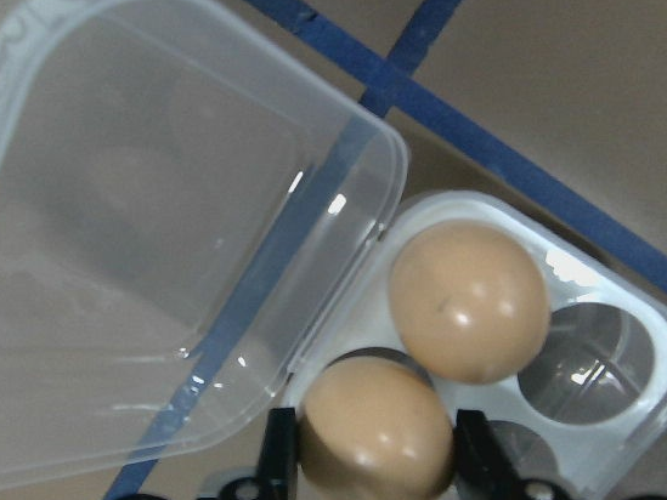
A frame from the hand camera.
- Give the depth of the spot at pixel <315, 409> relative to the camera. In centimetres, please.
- ~15.0 centimetres
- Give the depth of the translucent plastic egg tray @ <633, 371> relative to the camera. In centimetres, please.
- ~18.0 centimetres
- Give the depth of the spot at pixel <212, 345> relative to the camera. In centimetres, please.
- ~20.1 centimetres
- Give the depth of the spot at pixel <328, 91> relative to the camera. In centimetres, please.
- ~18.2 centimetres
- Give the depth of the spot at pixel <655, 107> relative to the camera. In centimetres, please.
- ~18.2 centimetres
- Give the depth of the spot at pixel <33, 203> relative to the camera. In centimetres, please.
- ~17.3 centimetres
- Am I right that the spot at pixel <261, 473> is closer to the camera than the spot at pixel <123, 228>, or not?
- yes
